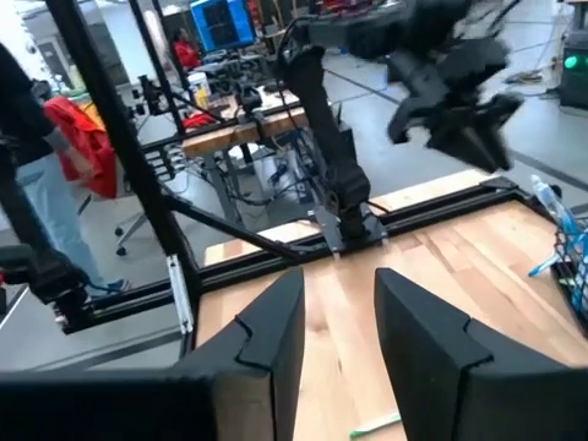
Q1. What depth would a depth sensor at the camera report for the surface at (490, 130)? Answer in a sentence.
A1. The distance between the lens and the surface at (490, 130) is 0.426 meters.

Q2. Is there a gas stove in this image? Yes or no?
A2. No.

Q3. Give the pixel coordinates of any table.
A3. (346, 312)

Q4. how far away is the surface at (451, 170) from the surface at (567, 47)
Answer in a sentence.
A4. The segment joining the surface at (567, 47) and the surface at (451, 170) has a length of 1.620 meters.

